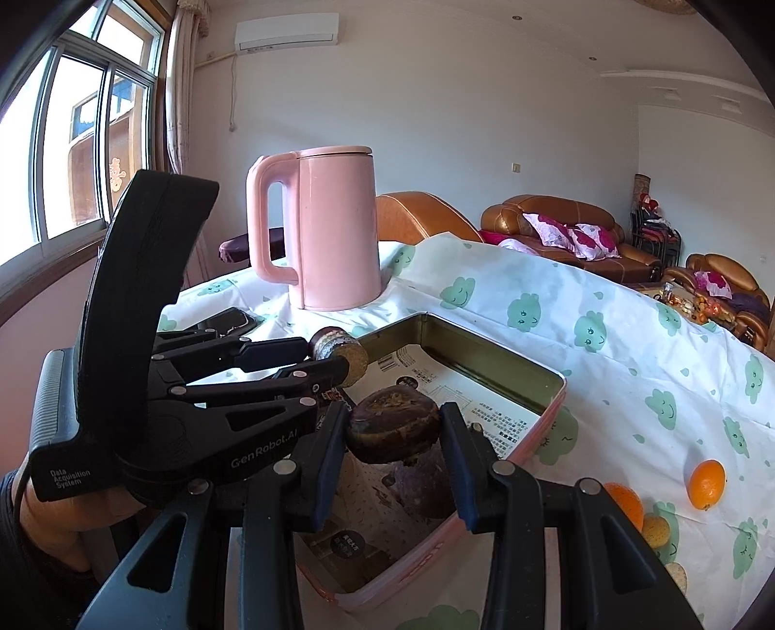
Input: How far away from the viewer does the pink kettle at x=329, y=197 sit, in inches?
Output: 12.8 in
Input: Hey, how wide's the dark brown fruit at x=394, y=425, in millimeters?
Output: 35 mm
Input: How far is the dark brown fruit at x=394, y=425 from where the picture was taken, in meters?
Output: 0.103 m
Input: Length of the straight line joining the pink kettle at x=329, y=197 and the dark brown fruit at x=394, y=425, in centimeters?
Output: 30.5 cm
